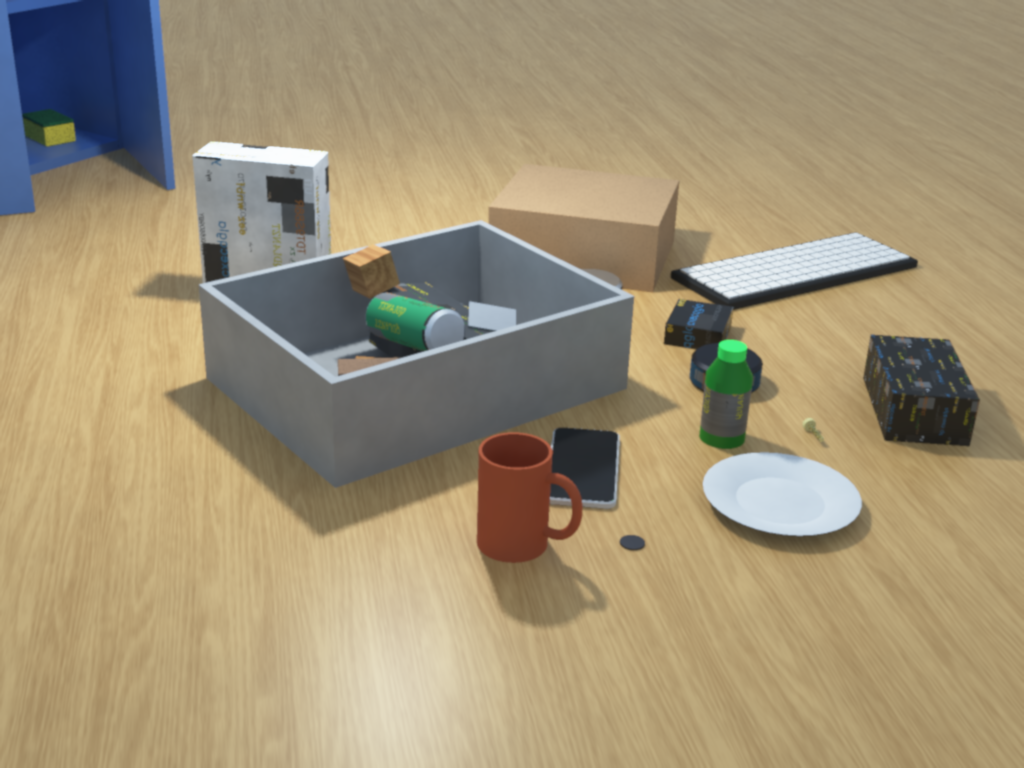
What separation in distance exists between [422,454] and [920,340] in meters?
0.622

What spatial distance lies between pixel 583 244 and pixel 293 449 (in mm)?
598

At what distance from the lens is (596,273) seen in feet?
5.878

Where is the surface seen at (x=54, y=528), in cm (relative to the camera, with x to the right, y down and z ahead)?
(-44.1, 13.9, 126.1)

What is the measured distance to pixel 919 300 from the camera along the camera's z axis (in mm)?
1833

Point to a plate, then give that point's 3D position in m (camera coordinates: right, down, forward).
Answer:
(782,493), at (0.280, 0.113, 1.353)

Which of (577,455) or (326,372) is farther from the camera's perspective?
(577,455)

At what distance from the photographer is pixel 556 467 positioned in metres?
1.377

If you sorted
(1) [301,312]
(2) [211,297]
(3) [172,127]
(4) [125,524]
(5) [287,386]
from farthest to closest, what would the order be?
(3) [172,127]
(1) [301,312]
(2) [211,297]
(5) [287,386]
(4) [125,524]

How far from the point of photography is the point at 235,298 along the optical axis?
152.3 cm

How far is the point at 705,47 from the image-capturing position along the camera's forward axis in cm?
322.1

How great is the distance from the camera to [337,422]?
1.311m

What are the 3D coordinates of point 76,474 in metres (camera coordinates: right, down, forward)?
(-0.449, 0.093, 1.350)

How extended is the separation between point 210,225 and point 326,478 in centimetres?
50.5

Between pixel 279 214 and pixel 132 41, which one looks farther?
pixel 132 41

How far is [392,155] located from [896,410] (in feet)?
3.917

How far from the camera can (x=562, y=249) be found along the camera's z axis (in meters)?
1.833

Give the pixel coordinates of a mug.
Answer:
[519,498]

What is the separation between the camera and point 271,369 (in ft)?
4.577
